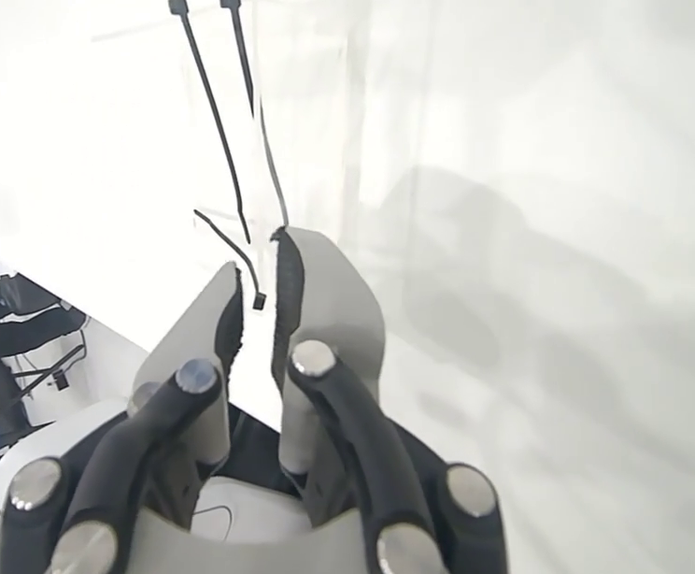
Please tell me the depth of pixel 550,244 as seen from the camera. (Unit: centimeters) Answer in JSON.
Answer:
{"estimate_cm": 12.7}
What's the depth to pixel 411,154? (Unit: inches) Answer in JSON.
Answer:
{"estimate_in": 5.4}
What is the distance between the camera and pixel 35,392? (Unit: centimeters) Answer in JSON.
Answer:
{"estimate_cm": 315.5}
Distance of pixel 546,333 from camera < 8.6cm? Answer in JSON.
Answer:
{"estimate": false}
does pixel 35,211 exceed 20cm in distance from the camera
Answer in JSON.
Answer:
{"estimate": true}
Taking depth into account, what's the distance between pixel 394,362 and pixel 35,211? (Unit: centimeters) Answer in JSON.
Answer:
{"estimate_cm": 36.4}
